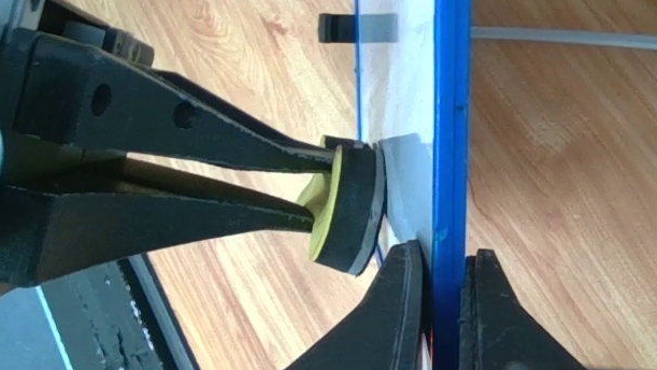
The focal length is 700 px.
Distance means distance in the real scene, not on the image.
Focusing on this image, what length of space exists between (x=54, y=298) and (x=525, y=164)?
46.7cm

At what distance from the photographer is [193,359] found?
18.93 inches

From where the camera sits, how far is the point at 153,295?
1.688ft

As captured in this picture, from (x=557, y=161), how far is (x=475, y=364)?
19.9 cm

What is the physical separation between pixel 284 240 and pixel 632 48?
0.222 m

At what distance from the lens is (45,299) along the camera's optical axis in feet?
2.059

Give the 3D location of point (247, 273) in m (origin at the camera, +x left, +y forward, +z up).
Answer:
(0.046, 0.424, -0.053)

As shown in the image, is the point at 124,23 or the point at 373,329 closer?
the point at 373,329

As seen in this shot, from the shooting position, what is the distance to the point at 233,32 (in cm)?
41.7

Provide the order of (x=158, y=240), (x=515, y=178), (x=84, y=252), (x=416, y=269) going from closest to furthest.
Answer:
(x=416, y=269) < (x=84, y=252) < (x=158, y=240) < (x=515, y=178)

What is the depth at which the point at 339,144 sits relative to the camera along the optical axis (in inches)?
9.42

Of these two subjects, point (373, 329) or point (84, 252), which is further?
point (84, 252)

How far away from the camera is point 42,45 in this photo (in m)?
0.157

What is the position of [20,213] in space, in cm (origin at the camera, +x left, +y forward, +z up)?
(6.4, 15.8, -0.6)

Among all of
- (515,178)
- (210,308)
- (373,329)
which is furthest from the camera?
(210,308)

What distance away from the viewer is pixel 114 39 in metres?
0.204

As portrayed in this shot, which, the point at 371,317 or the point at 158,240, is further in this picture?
the point at 158,240

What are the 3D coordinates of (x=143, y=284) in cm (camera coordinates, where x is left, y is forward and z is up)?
(12.9, 52.2, -7.1)

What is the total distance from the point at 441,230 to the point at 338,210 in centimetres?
9.7

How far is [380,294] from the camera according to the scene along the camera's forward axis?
0.378ft

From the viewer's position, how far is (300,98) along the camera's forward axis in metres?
0.378

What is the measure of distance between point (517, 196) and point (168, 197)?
0.151 metres

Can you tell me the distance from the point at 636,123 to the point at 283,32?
206mm
